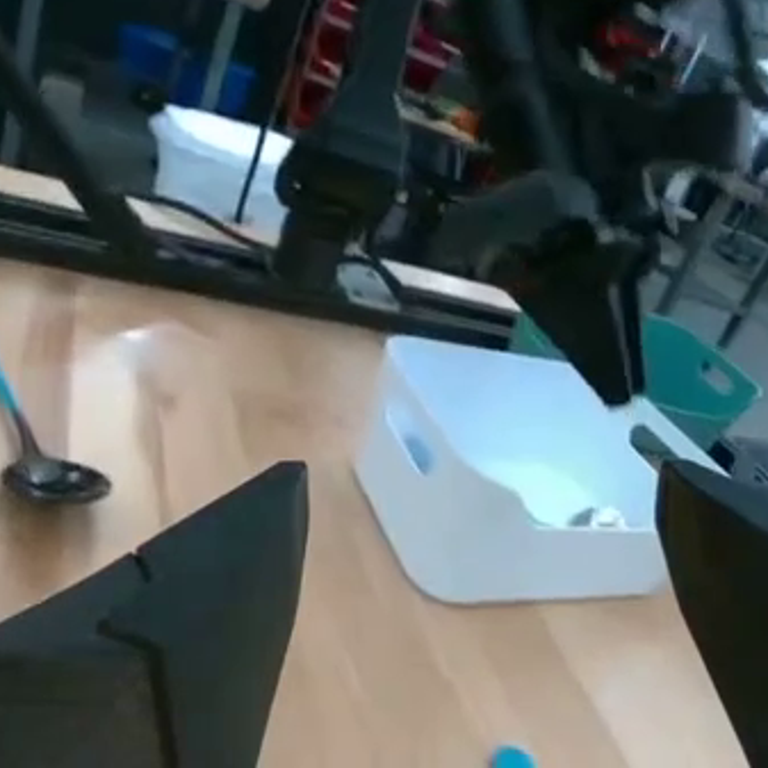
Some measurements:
Is the shiny spoon right of the gripper or left of it? Return JSON.

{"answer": "left"}

In gripper-forward terms, how far away is the shiny spoon from the tips? Report lengths in centimeters. No need to be exact. Return JSON.

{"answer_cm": 19}

